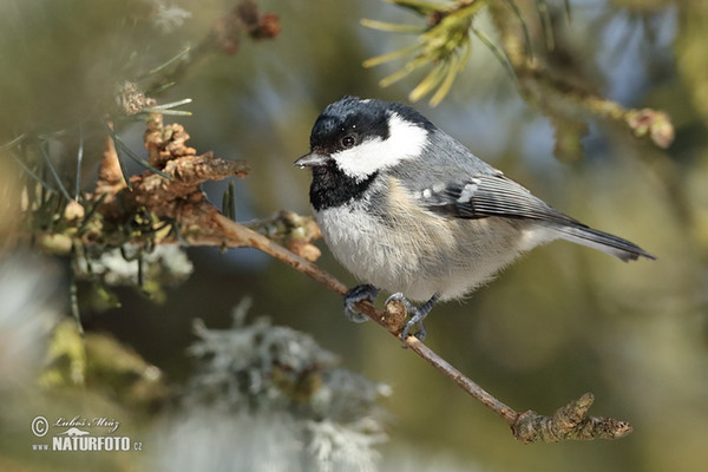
Query: Teleop here, how wide is the coal tit so I can set the jaws?
[1] 58 mm
[2] 36 mm
[3] 15 mm
[4] 23 mm
Result: 1
Query: Please, the length of the coal tit?
[1] 154 mm
[2] 105 mm
Result: 2
